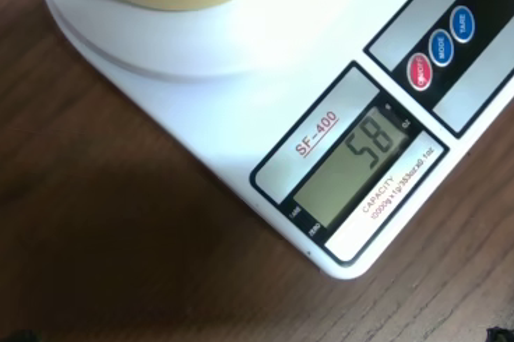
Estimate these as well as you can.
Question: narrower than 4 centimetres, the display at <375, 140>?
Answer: Yes

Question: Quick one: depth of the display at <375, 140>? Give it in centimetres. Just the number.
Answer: 18.8

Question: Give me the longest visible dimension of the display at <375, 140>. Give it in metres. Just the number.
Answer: 0.051

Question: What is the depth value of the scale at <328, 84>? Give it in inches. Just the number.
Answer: 7.4

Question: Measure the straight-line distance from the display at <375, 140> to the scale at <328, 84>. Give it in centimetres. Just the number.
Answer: 3.0

